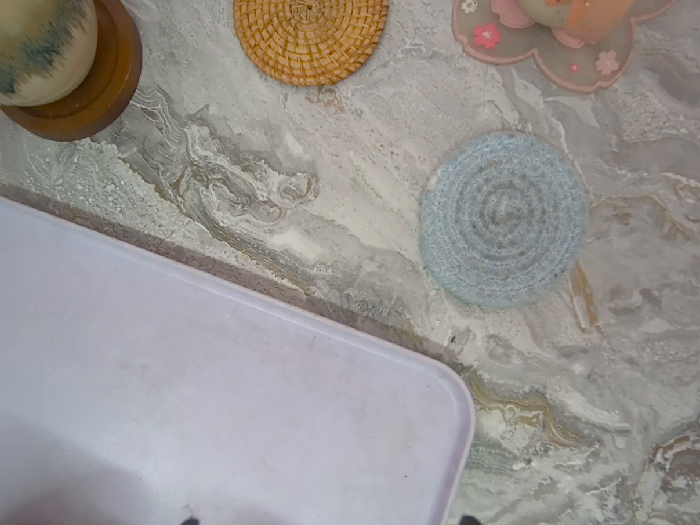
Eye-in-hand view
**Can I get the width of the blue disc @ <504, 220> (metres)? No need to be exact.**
The blue disc @ <504, 220>: about 0.10 metres.

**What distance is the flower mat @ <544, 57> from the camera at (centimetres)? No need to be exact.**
I'd say 26 centimetres.

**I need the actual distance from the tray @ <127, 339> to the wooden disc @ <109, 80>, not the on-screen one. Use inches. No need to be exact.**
That's roughly 7 inches.

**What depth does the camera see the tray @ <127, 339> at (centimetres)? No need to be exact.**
Depth: 27 centimetres.

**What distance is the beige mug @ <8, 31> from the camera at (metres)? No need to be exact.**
I'd say 0.20 metres.

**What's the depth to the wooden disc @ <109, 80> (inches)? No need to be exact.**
The wooden disc @ <109, 80> sits about 11 inches away.

